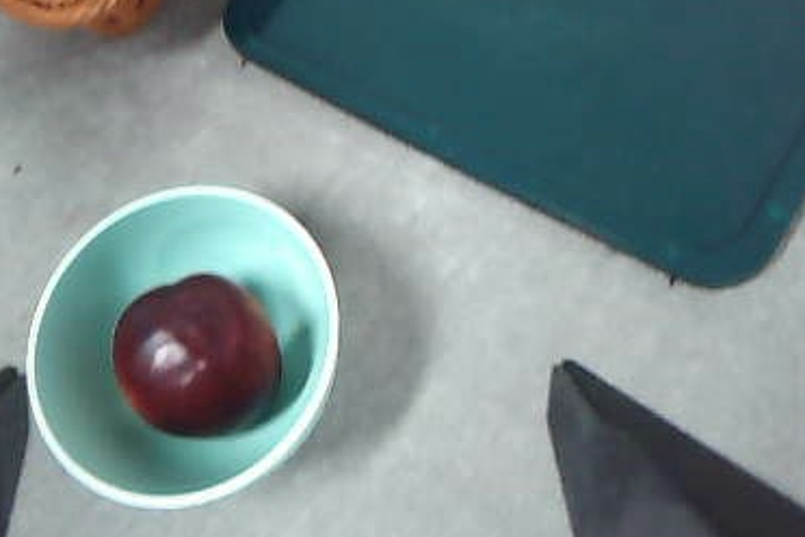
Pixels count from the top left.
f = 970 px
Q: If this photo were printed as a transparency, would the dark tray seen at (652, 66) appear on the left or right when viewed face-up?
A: Right.
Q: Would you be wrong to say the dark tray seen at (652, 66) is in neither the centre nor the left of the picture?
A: No.
